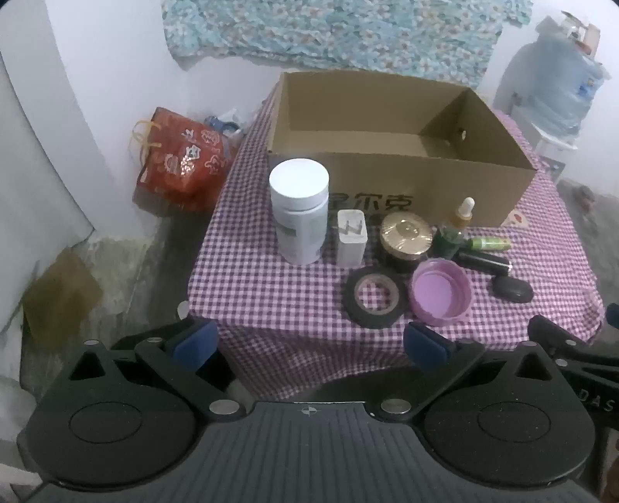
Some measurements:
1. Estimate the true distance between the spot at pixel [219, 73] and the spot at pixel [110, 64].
51.9 centimetres
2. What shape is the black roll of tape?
A round ring
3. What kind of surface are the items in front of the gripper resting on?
A table with a checkered cloth
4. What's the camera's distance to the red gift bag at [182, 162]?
72.7 centimetres
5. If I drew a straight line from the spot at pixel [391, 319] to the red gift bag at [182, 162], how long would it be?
70.9 centimetres
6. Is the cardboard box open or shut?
Open
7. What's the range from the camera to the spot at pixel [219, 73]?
97.2 centimetres
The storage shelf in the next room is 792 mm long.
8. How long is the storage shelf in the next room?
The storage shelf in the next room is 792 mm long.
